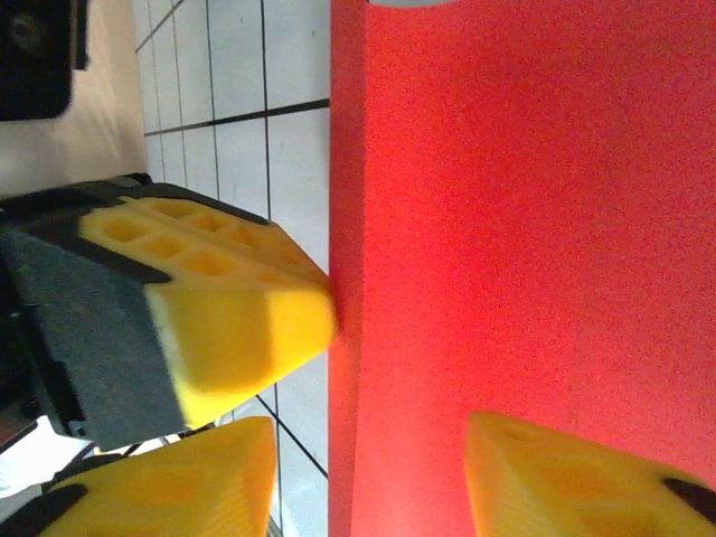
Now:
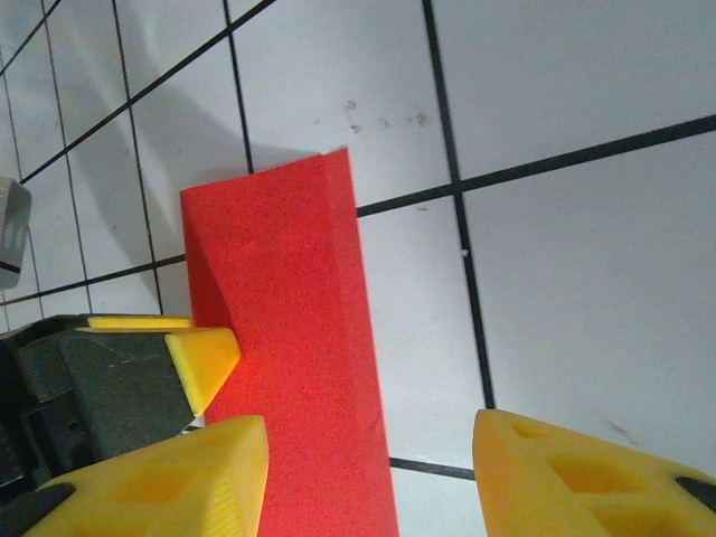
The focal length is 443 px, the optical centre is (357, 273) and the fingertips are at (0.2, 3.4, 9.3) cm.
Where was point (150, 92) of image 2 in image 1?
out of view
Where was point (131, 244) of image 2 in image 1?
[323, 63]
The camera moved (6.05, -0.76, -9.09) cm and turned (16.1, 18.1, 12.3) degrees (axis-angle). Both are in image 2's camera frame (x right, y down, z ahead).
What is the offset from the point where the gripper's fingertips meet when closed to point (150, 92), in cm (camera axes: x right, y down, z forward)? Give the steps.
In image 1: out of view, so can't triangulate
Estimated depth ≈ 25.2 cm
Right of the camera ≈ -11.9 cm
Down from the camera ≈ -10.4 cm
Offset = (right, down, depth) − fingertips = (-11.9, -10.4, 25.2) − (0.2, 3.4, 9.3) = (-12.1, -13.8, 15.9) cm
Would the fingertips close on that exact spot? no
